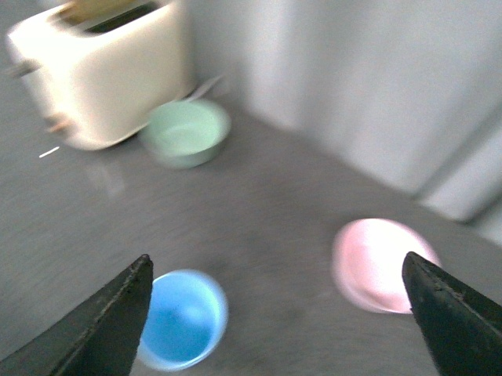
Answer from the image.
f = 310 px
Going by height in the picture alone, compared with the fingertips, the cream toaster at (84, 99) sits higher.
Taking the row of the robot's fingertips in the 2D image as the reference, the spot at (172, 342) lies below it.
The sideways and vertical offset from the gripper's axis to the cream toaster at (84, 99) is 24 cm to the left and 4 cm down.
